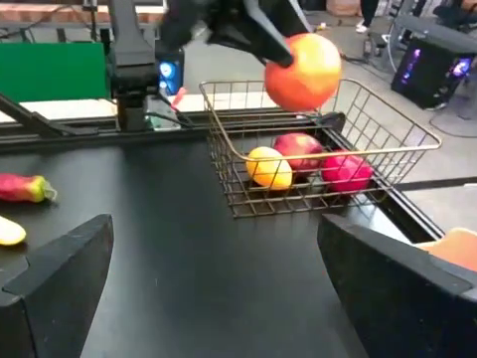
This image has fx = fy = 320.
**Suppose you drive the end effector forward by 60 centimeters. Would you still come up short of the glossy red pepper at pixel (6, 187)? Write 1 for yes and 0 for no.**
0

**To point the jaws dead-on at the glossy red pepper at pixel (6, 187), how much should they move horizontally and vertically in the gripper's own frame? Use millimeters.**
Left 261 millimeters; down 110 millimeters

